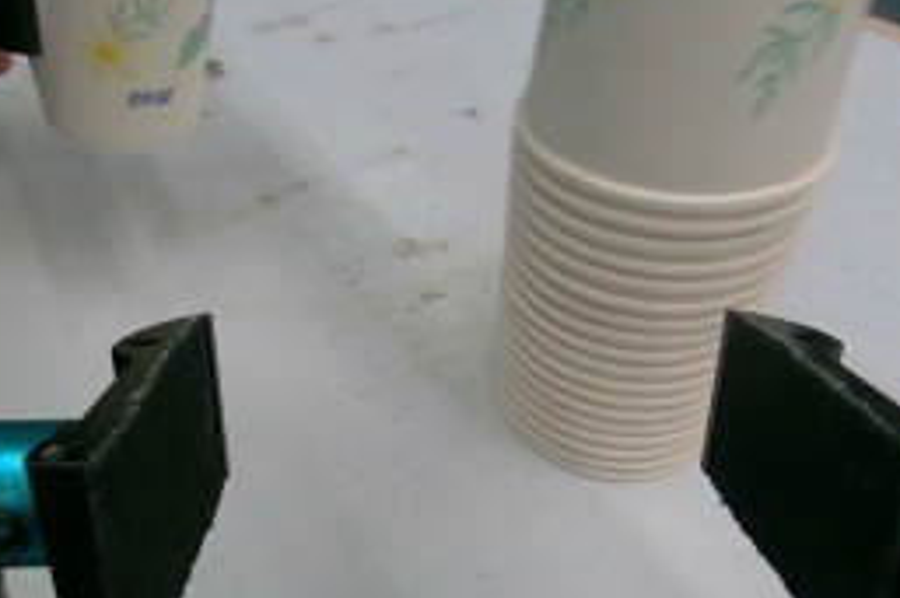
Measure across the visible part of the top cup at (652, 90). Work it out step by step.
Physical span ≈ 6.3 cm
Edges: (527, 90), (842, 90)
Span in the image = 842 - 527 = 315 px
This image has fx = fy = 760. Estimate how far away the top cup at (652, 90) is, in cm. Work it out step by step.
Distance = focal length · physical span / span in the image = 760 · 6.3 / 315 = 15.2 cm
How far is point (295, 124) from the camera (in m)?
0.38
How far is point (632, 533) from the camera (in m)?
0.21
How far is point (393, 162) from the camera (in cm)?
34.7
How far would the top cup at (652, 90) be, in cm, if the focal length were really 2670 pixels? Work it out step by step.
Distance = focal length · physical span / span in the image = 2670 · 6.3 / 315 = 53.4 cm
